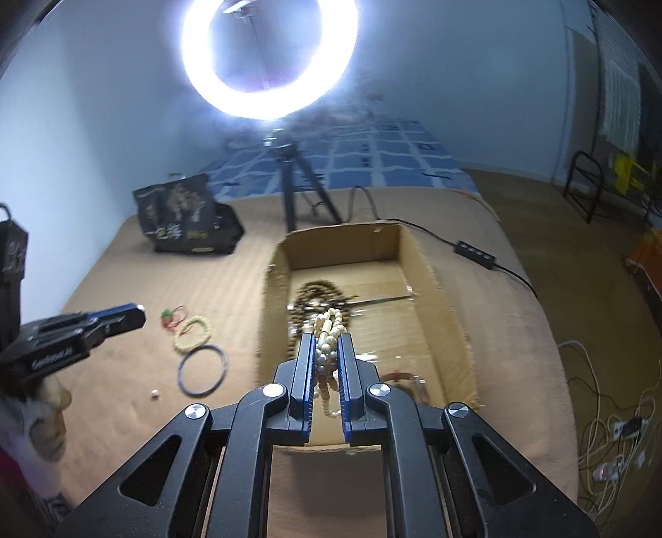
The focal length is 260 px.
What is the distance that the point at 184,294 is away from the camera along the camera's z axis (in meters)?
0.364

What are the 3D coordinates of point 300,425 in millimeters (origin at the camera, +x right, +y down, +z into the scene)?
(-8, 45, 67)

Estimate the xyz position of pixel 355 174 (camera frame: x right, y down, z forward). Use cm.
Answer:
(7.9, -27.0, 64.3)

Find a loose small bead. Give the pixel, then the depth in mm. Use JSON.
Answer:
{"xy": [154, 393], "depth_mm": 237}

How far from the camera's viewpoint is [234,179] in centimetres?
72.5

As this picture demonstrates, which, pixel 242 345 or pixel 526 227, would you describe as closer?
pixel 242 345

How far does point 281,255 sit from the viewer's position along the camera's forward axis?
1.068ft

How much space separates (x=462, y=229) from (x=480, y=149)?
1.381 meters

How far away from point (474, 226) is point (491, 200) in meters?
0.968

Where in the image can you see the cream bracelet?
(193, 333)

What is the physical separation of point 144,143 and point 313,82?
74.4 centimetres

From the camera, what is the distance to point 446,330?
0.221 m

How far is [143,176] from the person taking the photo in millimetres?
650

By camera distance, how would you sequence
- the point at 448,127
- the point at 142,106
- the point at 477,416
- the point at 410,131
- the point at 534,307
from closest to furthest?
the point at 477,416, the point at 534,307, the point at 142,106, the point at 410,131, the point at 448,127

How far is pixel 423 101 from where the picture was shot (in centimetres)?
116.4

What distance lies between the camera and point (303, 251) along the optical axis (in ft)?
1.135

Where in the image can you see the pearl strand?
(327,331)

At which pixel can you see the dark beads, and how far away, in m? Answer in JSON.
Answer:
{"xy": [319, 294], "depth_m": 0.313}

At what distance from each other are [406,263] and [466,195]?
1.052 ft

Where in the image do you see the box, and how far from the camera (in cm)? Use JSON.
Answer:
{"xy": [447, 311], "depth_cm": 22.1}

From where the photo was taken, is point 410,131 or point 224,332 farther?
point 410,131

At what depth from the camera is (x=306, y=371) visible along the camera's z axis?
9.0 centimetres

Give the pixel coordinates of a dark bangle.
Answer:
[203,371]
